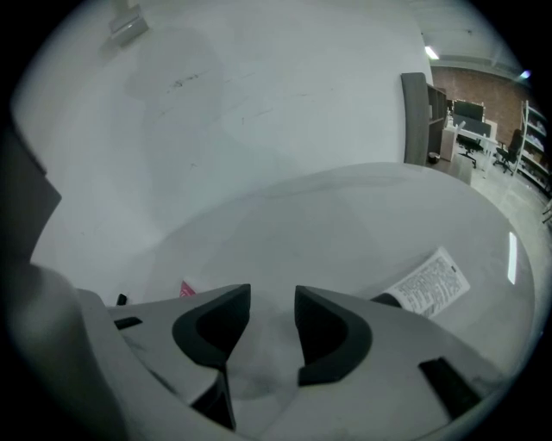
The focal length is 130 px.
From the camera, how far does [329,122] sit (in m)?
0.322

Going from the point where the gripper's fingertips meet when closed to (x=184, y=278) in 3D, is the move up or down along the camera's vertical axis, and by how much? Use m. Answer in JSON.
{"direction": "down", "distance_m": 0.050}

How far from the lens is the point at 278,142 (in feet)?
1.022

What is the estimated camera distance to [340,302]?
6.4cm

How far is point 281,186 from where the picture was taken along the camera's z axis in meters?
0.304

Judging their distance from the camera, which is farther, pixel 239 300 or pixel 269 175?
pixel 269 175

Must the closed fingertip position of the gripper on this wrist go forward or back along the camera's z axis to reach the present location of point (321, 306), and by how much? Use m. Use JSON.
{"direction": "back", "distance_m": 0.042}

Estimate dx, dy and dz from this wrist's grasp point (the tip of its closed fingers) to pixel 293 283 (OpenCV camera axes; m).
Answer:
(0.027, 0.017, 0.024)

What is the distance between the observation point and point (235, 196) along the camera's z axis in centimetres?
34.1

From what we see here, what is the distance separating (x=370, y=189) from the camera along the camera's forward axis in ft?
0.632

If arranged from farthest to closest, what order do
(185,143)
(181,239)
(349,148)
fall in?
(349,148), (181,239), (185,143)

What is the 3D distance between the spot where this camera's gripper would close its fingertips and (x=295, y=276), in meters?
0.043

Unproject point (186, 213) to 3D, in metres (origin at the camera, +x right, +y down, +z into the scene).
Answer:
(-0.243, -0.016, 0.318)

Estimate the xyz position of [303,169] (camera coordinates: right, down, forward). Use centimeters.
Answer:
(8.3, -14.8, 36.6)

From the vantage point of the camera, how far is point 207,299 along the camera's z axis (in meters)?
0.066

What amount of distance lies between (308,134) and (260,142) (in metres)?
0.139

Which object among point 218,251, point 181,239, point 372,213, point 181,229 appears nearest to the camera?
point 372,213

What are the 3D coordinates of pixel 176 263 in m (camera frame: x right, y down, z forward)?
(-0.204, 0.093, 0.223)

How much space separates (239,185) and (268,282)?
0.874ft

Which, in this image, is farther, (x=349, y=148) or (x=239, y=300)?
(x=349, y=148)

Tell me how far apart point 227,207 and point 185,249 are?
0.464 feet

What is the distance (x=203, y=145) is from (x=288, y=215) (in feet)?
0.848

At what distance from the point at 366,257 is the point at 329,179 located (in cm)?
18.2

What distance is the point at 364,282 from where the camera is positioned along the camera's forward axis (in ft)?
0.342

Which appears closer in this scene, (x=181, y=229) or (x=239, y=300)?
(x=239, y=300)

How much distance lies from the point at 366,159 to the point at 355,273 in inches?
19.31

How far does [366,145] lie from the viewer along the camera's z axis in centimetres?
38.9
